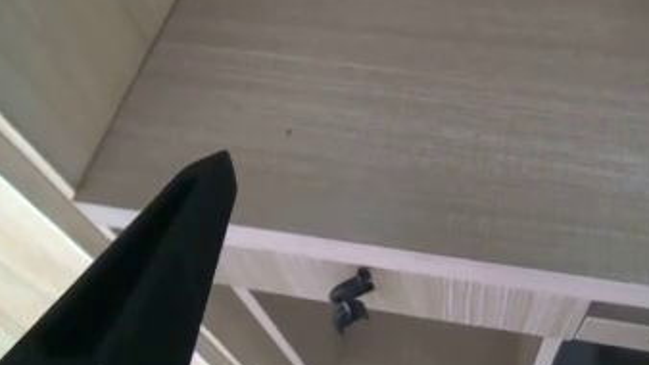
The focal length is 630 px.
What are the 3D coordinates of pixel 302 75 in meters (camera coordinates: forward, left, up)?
(0.435, 0.013, 0.072)

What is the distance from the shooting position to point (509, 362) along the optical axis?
0.894m

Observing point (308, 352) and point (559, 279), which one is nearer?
point (559, 279)

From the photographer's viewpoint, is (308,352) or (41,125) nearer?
(41,125)

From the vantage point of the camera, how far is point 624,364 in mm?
981

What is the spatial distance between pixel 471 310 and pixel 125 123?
10.69 inches

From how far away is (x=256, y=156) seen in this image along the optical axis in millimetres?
404

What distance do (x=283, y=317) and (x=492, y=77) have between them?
383 millimetres

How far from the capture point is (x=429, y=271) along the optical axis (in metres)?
0.365

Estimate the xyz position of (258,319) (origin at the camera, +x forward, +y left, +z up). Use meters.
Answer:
(0.650, 0.064, -0.139)

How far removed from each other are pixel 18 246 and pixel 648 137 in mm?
424

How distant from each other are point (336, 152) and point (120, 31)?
6.49 inches

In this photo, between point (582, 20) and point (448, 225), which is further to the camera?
point (582, 20)

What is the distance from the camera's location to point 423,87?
16.38 inches

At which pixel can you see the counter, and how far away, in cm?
(434, 31), 44.3 cm

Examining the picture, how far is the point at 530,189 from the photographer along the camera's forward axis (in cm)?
36.3

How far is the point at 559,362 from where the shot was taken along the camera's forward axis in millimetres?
1000

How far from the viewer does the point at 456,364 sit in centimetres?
90.6
